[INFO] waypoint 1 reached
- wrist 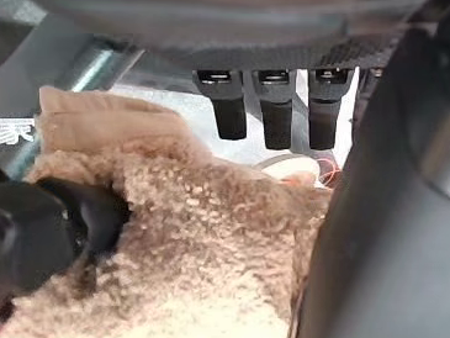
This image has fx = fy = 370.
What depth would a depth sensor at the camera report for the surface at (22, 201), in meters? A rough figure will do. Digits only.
0.11
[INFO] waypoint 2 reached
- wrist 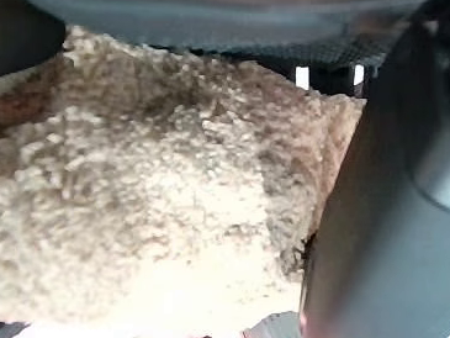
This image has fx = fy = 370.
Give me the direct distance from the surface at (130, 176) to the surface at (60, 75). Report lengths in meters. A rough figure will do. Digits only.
0.04
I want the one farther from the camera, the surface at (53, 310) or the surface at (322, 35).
surface at (53, 310)
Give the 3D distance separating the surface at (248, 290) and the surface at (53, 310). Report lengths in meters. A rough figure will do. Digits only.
0.05
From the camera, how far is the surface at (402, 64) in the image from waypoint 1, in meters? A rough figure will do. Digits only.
0.06
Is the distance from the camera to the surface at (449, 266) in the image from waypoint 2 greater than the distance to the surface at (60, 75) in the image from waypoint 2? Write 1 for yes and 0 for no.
0
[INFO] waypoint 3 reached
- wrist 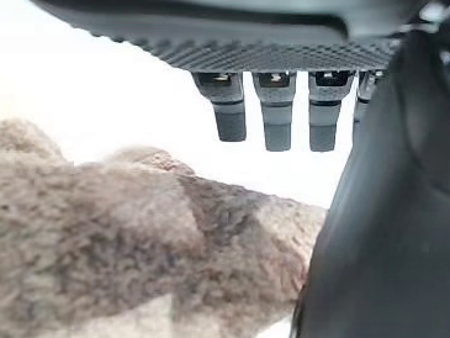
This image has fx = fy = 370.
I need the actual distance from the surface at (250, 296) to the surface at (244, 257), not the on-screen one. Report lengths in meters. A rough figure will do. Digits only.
0.01
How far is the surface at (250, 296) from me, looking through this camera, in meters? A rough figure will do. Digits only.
0.09
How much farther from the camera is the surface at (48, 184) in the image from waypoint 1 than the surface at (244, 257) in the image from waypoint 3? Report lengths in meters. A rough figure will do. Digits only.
0.04
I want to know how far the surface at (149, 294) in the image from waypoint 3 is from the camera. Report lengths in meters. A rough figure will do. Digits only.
0.09
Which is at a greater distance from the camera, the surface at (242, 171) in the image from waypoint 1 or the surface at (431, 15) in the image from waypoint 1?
surface at (242, 171) in the image from waypoint 1
